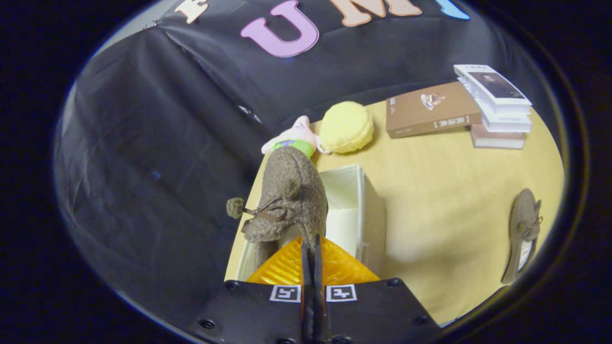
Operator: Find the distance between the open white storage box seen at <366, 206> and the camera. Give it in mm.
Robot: about 209 millimetres
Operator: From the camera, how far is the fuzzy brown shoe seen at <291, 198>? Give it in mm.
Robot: about 143 millimetres
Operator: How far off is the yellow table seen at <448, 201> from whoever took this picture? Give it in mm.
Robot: about 267 millimetres
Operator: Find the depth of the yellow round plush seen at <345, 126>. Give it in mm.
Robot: about 428 millimetres
